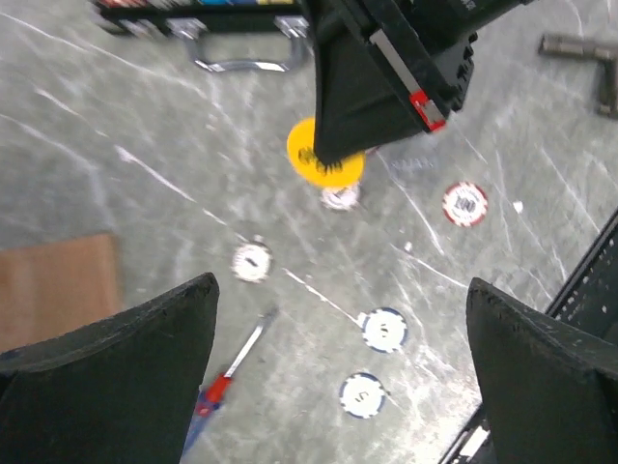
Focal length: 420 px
1. The yellow disc: how far in front of the fingers, along the direction the hand points? Tell me briefly.
I'd say 114 mm.
2. Advance the TCP 27 mm along its approach direction: would it remain short of the red-blue screwdriver? (Y/N)
Y
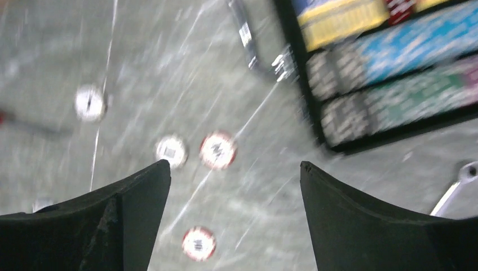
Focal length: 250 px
3. The wrench at (459, 183): how far in front of the fingers, along the direction the hand points? Tell me briefly.
I'd say 42 mm.
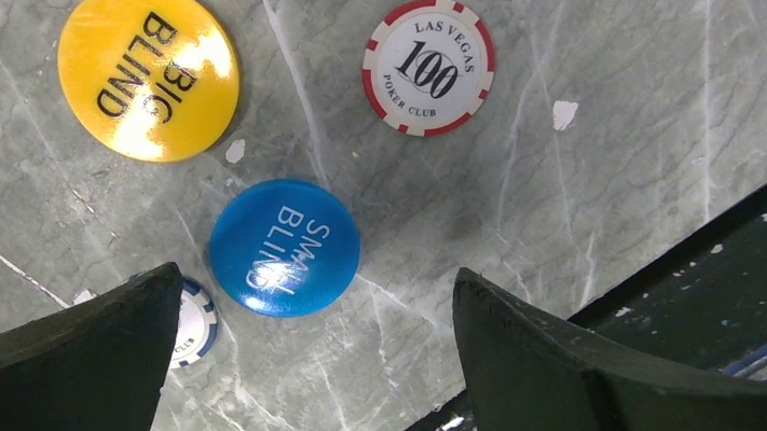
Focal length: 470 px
4. The yellow disc: how far in front of the fingers, along the direction the hand points? Tell me briefly.
I'd say 35 mm.
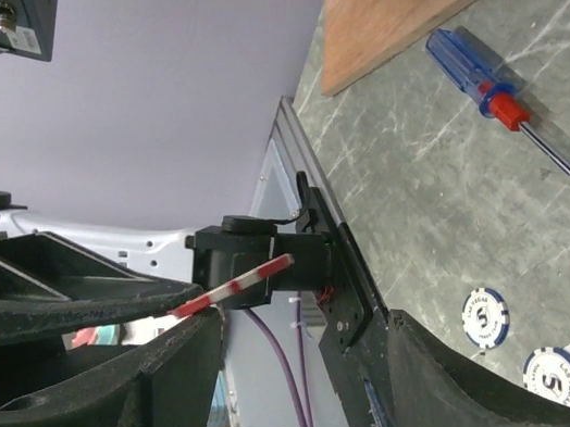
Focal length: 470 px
5. The blue-and-red screwdriver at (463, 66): how far in front of the fingers, along the direction the hand points? Tell me briefly.
I'd say 219 mm.
